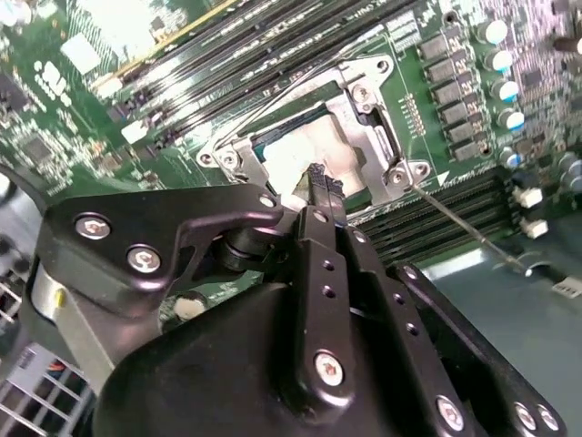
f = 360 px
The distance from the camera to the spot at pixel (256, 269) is 4 in.
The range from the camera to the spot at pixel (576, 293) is 6 in.
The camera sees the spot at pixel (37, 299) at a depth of 3 in.
